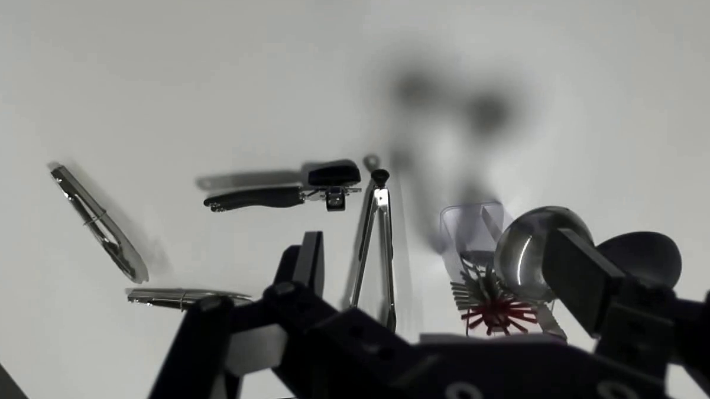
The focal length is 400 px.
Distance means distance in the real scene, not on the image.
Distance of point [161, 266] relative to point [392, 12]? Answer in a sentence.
The estimated distance from point [161, 266] to point [392, 12] is 51 cm.
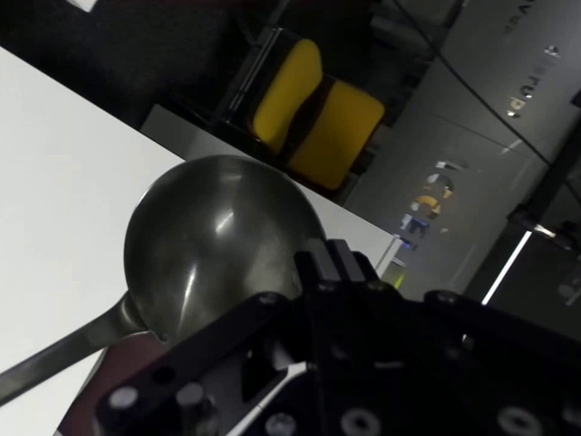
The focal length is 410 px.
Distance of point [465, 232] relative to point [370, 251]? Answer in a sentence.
The estimated distance from point [465, 232] to point [370, 251] is 72 cm.
